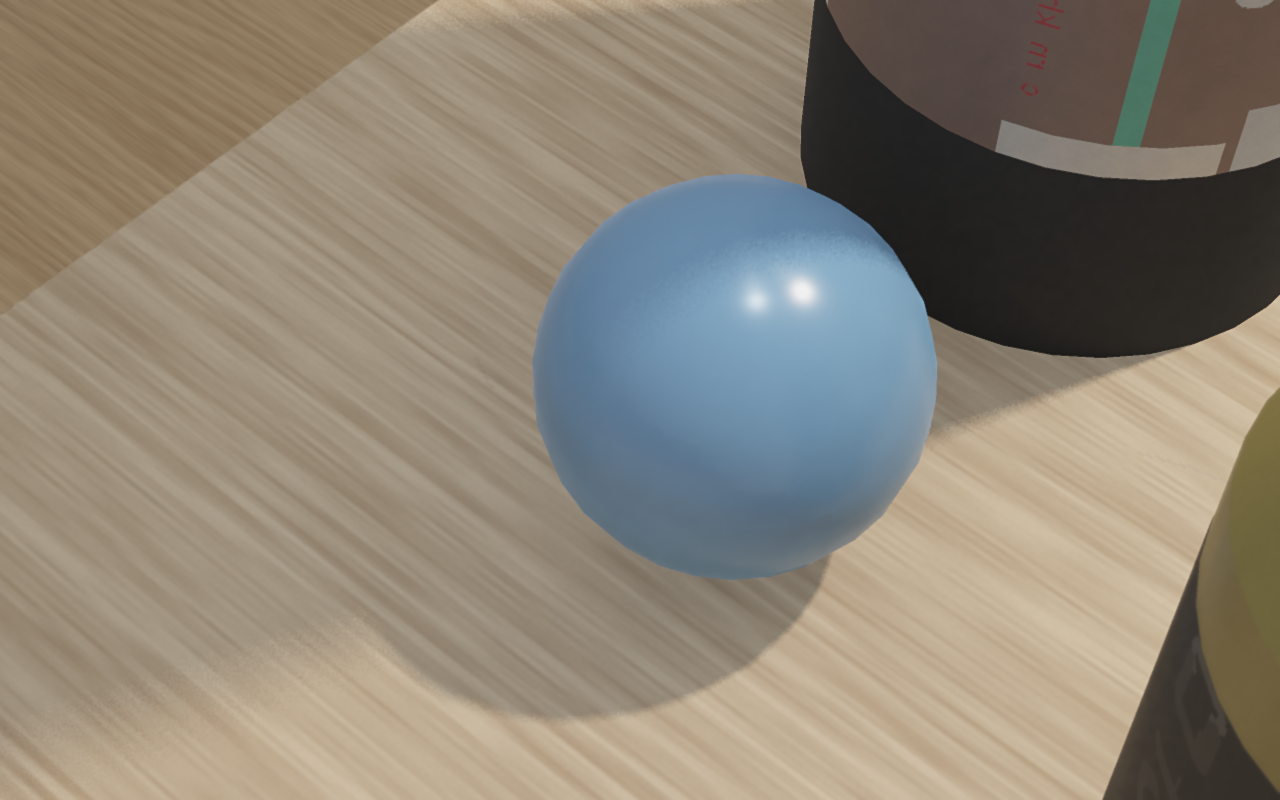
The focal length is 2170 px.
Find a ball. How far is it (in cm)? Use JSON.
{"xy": [734, 376], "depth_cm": 27.2}
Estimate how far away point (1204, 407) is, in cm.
33.4
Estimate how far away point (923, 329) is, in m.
0.290
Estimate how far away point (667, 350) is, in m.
0.274
